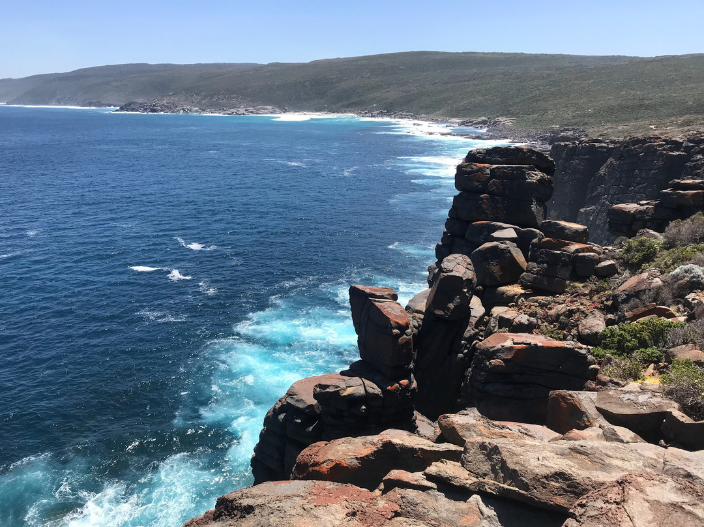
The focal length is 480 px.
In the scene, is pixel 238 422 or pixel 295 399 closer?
pixel 295 399

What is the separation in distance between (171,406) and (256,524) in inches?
1140

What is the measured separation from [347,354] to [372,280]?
1580cm

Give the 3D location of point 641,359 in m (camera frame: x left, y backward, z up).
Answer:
(-11.32, -18.89, -3.76)

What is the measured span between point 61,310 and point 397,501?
1886 inches

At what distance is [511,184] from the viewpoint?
33.6m

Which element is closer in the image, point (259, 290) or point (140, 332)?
point (140, 332)

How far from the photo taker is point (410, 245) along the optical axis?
6888 centimetres

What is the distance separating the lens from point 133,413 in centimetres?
3612

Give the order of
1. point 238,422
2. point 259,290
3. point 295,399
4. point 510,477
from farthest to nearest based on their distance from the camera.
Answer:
point 259,290
point 238,422
point 295,399
point 510,477

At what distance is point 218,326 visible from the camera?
4766cm

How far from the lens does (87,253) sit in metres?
62.8

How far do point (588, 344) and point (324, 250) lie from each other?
1872 inches

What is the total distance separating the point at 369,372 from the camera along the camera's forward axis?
22875 millimetres

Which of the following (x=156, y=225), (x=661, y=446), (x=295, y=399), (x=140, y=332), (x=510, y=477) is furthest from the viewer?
(x=156, y=225)

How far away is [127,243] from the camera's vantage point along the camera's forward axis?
219 feet

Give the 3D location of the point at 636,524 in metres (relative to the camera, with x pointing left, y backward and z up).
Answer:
(-5.04, -8.55, -4.63)

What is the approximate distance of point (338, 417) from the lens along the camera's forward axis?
69.9 feet

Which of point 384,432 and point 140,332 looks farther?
point 140,332

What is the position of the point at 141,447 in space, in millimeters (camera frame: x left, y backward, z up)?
(14452, -33062, -12621)

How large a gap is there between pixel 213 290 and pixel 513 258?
36.3m

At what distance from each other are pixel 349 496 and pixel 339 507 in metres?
0.71

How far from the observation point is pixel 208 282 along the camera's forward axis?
5672 cm
